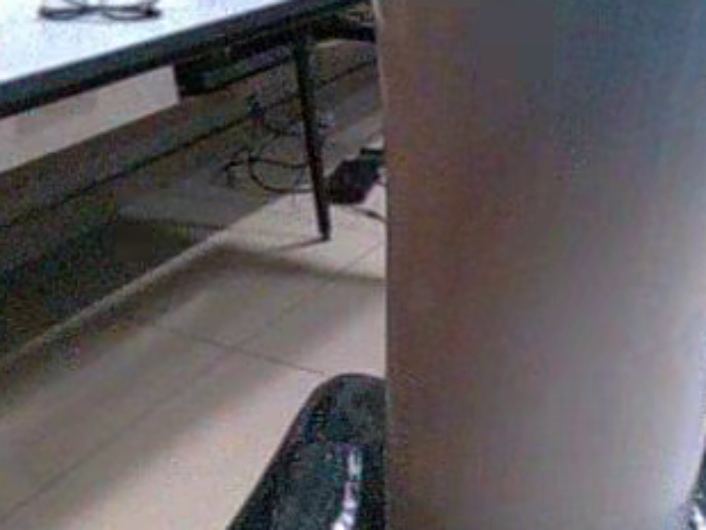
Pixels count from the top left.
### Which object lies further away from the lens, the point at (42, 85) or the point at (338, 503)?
point at (42, 85)

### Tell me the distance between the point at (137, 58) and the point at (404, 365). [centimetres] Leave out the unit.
65.5

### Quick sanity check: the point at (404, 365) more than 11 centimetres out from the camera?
No

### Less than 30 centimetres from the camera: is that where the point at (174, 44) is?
No

